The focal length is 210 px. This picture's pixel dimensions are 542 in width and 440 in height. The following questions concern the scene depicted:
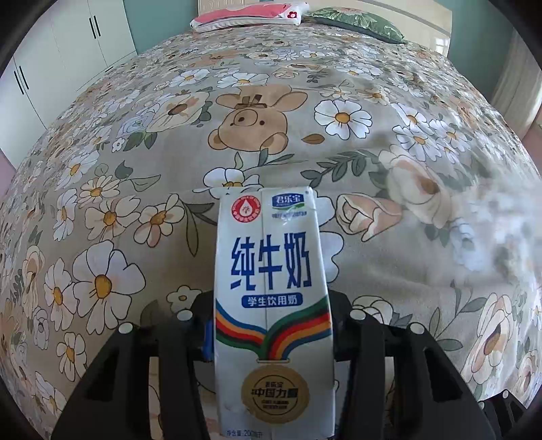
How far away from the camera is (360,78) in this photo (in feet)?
0.889

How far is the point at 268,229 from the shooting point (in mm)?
94

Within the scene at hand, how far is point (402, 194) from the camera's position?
14.2cm

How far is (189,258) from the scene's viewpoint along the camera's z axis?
0.119 metres

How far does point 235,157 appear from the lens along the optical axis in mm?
165

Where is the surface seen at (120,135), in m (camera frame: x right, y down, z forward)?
(-0.209, -0.124, 0.207)

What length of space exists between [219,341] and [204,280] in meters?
0.047

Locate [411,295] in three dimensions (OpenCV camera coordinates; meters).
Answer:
(0.086, 0.044, 0.104)

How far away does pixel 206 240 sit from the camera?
12.4 cm

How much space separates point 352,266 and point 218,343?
8.6cm

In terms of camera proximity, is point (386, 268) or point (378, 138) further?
point (378, 138)

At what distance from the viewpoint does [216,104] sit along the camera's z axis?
8.37 inches

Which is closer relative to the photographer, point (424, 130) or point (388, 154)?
point (388, 154)

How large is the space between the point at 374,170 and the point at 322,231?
7.7 cm

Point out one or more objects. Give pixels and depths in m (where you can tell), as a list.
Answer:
- floral bedspread (406,237): 0.124 m
- curtain (515,84)
- green floral pillow (358,20)

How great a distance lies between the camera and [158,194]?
145 mm

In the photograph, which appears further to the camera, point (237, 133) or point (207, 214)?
point (237, 133)

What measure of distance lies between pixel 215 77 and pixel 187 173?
9.60 inches
